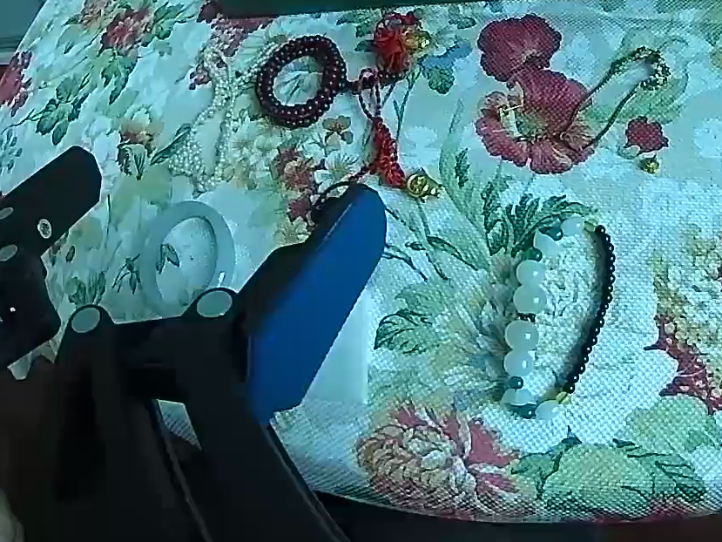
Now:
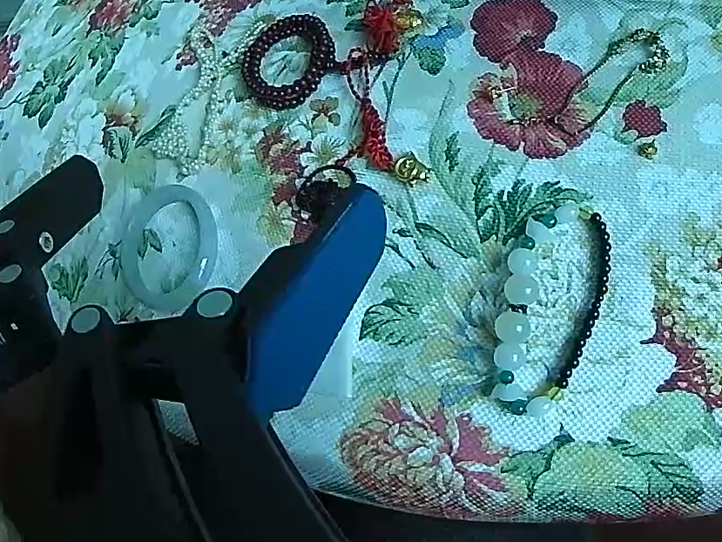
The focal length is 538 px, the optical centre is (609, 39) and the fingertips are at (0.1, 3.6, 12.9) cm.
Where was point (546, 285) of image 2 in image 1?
[553, 295]
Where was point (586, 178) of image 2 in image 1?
[590, 192]
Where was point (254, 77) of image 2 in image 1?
[268, 96]
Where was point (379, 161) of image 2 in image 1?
[391, 178]
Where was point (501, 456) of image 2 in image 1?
[511, 458]
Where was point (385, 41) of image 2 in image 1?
[395, 61]
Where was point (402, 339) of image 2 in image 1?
[416, 347]
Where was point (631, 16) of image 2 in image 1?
[633, 35]
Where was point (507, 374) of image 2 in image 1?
[516, 379]
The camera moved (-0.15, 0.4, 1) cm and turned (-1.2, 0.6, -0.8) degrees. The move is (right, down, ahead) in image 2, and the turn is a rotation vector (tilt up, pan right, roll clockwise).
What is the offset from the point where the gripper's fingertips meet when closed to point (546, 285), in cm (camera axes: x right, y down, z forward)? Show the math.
In image 1: (553, 295)
Lens distortion: too large to triangulate
Depth ~ 20.1 cm
Right of the camera ~ -2.6 cm
Down from the camera ~ 10.0 cm
Offset = (right, down, depth) - fingertips = (-2.6, 10.0, 20.1) - (0.1, 3.6, 12.9) = (-2.7, 6.4, 7.2) cm
If I closed now, would that point be between the fingertips? no
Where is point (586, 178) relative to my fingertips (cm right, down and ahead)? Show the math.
In image 1: (590, 192)
Lens distortion: small
With the camera's turn undone = (590, 192) rotated by (1.2, -0.6, 0.8) degrees = (582, 180)
Disparity in x = 582 - 586 = -4 px, too small to triangulate
Depth ~ 23.3 cm
Right of the camera ~ -1.0 cm
Down from the camera ~ 6.2 cm
Offset = (right, down, depth) - fingertips = (-1.0, 6.2, 23.3) - (0.1, 3.6, 12.9) = (-1.1, 2.6, 10.4) cm
If I closed now, would that point be between the fingertips? no
